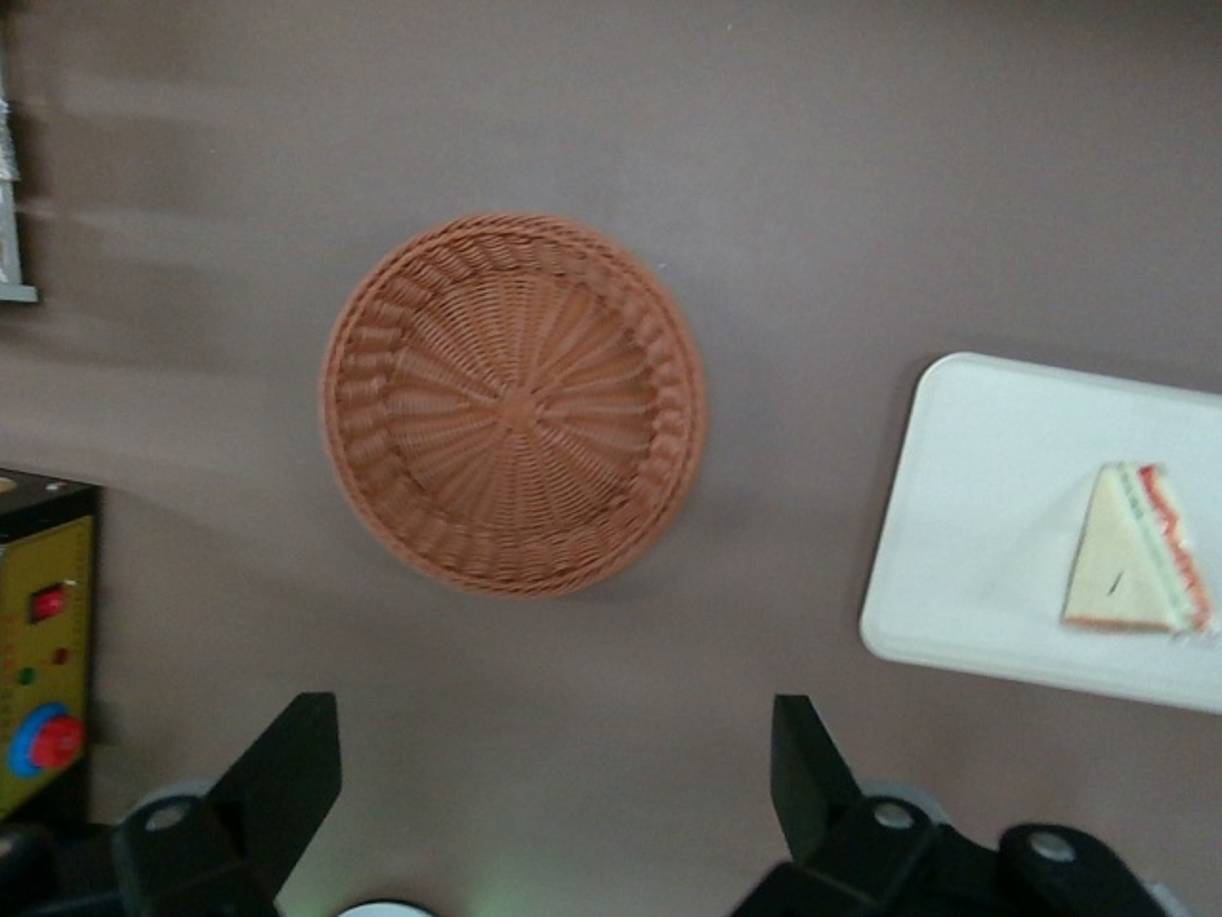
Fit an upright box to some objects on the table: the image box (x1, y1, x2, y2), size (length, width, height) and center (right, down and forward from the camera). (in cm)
1. brown wicker basket: [323, 214, 706, 596], [28.2, 28.2, 6.1], [-7.2, -3.8, 58.7] cm

